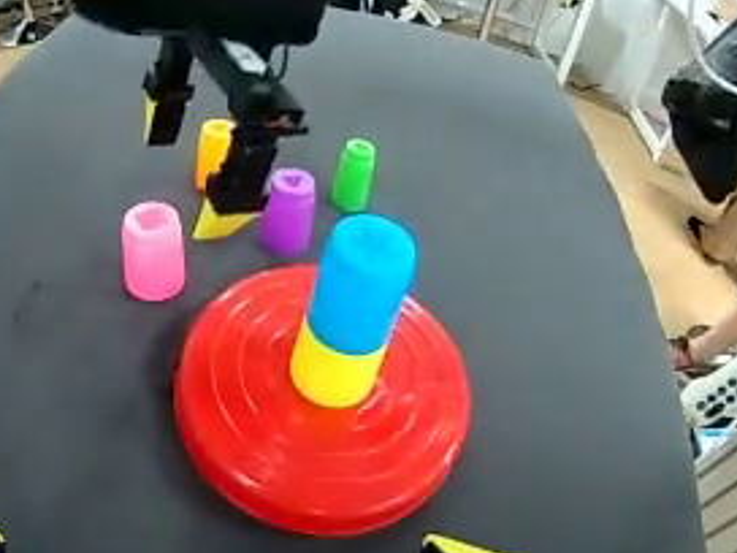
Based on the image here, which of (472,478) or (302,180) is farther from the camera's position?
(302,180)

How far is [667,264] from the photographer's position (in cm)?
176.9

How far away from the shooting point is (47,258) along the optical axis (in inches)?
13.66

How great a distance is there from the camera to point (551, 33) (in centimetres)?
263.7

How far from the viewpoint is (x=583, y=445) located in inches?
13.99

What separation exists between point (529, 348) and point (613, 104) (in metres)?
2.77

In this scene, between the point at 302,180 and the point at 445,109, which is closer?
the point at 302,180

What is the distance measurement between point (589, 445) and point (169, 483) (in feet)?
0.89

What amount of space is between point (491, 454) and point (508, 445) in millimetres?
14

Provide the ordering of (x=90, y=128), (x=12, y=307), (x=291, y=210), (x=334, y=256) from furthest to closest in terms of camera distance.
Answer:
1. (x=90, y=128)
2. (x=291, y=210)
3. (x=12, y=307)
4. (x=334, y=256)

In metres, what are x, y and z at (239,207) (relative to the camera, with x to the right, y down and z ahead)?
(-0.063, -0.035, 0.277)

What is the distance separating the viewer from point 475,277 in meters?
0.44

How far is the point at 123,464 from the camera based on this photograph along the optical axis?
0.27m

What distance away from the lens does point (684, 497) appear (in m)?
0.35

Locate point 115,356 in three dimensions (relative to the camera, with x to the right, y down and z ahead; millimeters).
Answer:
(-148, 46, 310)

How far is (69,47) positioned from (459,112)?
46.0 centimetres

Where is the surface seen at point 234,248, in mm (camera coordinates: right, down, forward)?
(-94, -21, 397)

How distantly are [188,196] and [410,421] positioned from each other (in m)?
0.25

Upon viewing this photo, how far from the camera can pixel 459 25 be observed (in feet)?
8.63

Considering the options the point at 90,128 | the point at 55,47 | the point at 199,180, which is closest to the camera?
the point at 199,180

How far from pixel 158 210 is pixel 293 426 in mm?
155

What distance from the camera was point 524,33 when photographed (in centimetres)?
272.7

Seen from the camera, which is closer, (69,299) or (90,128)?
(69,299)
